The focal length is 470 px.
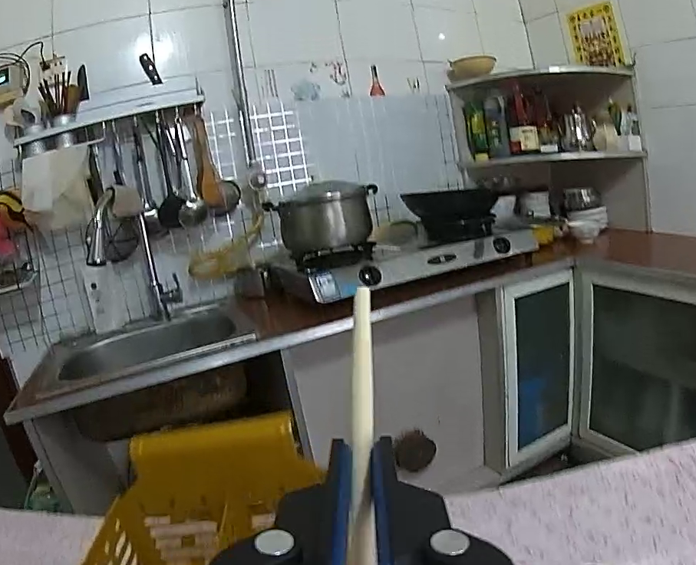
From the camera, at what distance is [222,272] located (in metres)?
1.436

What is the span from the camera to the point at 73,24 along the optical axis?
3.863 feet

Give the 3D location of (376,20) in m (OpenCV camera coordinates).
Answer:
(0.102, -1.006, 1.605)

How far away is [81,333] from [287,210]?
757mm

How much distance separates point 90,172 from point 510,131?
1449 millimetres

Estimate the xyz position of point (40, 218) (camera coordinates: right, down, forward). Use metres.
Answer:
(-0.846, -0.195, 1.098)

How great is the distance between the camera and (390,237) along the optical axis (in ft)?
5.214

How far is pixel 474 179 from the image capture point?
6.014 feet

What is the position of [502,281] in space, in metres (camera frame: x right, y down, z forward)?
(0.408, -0.007, 1.209)

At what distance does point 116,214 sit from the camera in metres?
1.108

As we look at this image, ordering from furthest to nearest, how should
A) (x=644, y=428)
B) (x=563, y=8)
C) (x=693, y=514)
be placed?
(x=563, y=8) → (x=644, y=428) → (x=693, y=514)

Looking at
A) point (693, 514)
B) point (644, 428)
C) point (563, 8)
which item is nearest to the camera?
point (693, 514)

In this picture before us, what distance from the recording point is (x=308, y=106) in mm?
1542

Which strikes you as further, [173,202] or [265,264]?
[265,264]

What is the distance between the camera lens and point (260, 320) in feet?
3.668

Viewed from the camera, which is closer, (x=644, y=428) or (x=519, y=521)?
(x=519, y=521)

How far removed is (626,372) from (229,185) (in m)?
1.345

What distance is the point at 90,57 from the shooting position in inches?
48.28

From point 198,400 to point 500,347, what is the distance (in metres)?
0.803

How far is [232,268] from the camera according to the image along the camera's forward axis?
4.782 feet

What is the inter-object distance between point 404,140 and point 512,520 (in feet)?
5.086

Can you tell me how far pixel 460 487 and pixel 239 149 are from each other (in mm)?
1271
